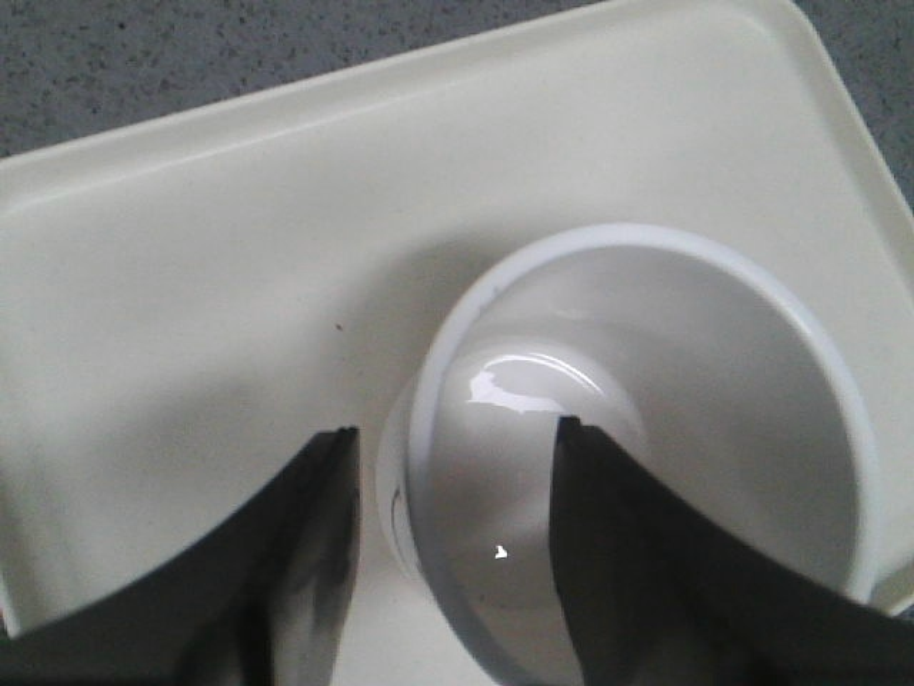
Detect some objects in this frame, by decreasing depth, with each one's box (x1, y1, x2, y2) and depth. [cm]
1. white plastic tray: [0, 0, 914, 686]; 20.1 cm
2. white ceramic mug: [377, 224, 880, 685]; 17.7 cm

